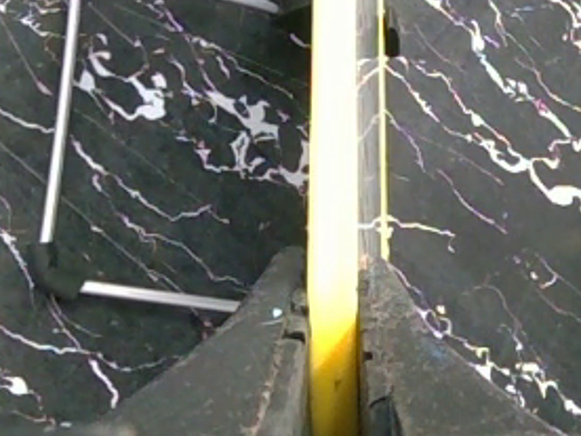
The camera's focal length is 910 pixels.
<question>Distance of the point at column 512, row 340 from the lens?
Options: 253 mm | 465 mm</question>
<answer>465 mm</answer>
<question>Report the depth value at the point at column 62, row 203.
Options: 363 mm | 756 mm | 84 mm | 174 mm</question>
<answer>363 mm</answer>
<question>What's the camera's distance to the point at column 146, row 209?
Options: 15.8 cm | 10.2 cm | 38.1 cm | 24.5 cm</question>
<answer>38.1 cm</answer>
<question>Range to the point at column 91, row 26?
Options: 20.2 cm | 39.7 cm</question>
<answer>39.7 cm</answer>
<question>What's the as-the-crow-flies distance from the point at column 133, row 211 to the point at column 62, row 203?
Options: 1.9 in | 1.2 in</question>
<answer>1.2 in</answer>
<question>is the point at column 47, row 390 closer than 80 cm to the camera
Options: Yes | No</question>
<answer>Yes</answer>
